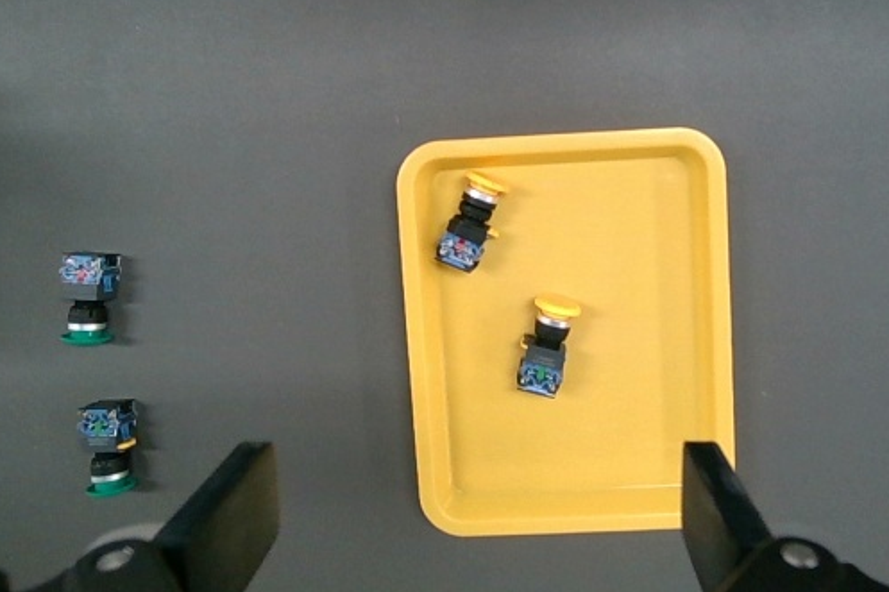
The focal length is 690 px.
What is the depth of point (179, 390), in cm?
61.5
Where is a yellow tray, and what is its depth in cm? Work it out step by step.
Location: (610, 220)
Edge pixels: (558, 134), (578, 530)
Size in the image = √((578 − 558)² + (530 − 134)²) = 397 px
Actual size ≈ 33.2 cm
Distance from the camera = focal length × actual size / size in the image = 690 × 33.2 / 397 = 57.7 cm
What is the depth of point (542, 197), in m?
0.584
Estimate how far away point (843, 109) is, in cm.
56.7
